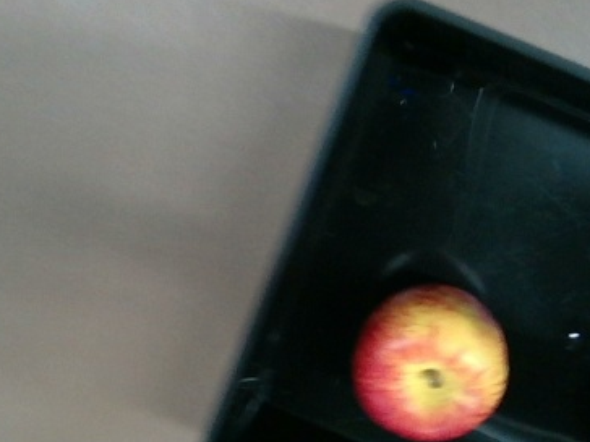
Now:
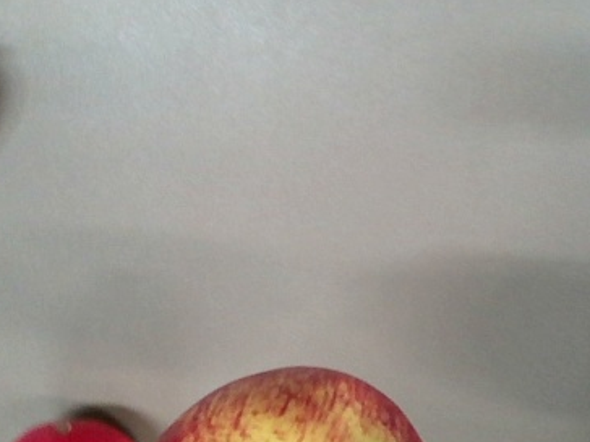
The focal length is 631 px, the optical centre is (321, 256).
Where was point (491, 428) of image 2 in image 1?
[98, 128]
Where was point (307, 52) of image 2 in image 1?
out of view
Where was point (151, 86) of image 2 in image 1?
out of view
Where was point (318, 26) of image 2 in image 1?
out of view
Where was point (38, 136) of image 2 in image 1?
out of view
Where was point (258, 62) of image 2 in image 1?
out of view
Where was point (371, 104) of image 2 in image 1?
out of view
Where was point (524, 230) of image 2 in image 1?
out of view
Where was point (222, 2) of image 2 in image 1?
out of view
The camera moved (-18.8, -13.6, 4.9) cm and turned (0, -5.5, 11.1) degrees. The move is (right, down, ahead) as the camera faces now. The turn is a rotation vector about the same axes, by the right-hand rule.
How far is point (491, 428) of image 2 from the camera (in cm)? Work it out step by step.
In image 1: (98, 128)
Lens distortion: small
With the camera's turn undone = (98, 128) rotated by (0, 5.5, -11.1) degrees = (144, 170)
Parallax in x = 144 - 491 = -347 px
Pixels from centre = 144 - 321 = -177 px
Depth = (focal length * move right - pixels from centre * move ahead) / parallax = (631 * (-18.8) - (-177) * 4.9) / (-347) = (-11862.8 - (-867.3)) / (-347) = -10995.5 / (-347) = 31.7 cm
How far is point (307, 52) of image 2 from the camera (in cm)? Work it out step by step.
In image 1: out of view, so can't triangulate
Depth by eye ≈ 27.3 cm
